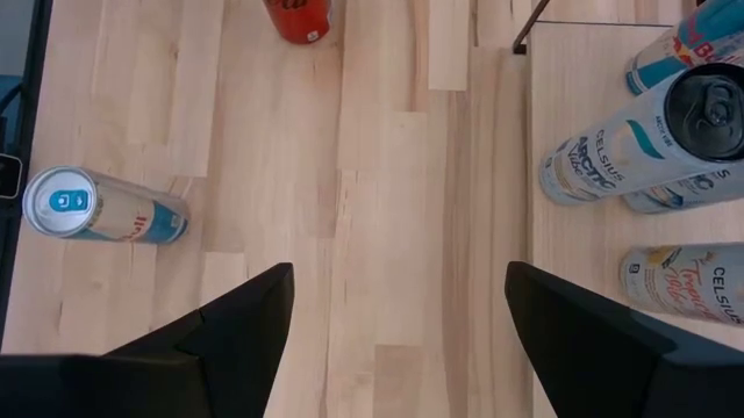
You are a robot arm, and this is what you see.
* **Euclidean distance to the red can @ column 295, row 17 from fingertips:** 34 cm.
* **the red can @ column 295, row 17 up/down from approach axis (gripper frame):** Up: 11 cm.
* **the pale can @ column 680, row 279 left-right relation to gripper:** Right.
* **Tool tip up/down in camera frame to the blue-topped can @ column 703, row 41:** Up.
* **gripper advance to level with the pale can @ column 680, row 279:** 14 cm.
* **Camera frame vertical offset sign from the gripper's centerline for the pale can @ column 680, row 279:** Down.
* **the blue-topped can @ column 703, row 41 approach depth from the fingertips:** 20 cm.
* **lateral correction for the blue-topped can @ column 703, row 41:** Right.
